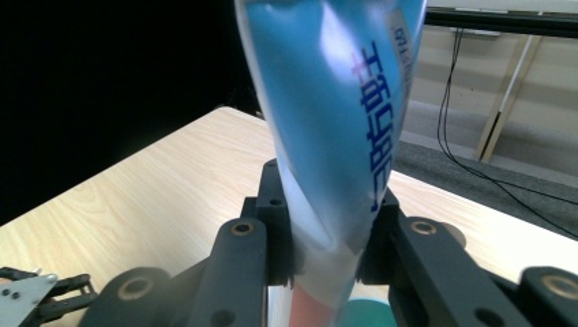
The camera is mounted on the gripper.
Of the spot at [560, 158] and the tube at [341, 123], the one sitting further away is the spot at [560, 158].
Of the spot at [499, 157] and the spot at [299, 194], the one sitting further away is the spot at [499, 157].
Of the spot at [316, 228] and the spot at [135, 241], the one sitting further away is the spot at [135, 241].
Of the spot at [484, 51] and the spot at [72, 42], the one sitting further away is the spot at [484, 51].
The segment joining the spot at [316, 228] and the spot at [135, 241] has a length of 43 centimeters.
